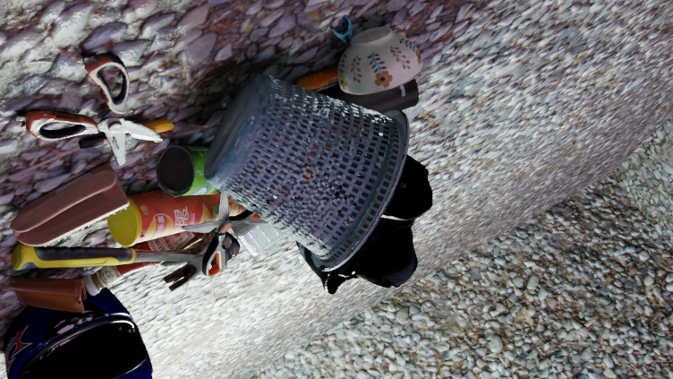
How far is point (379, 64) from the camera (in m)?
1.06
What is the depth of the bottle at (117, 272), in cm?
129.5
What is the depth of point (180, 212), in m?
1.16
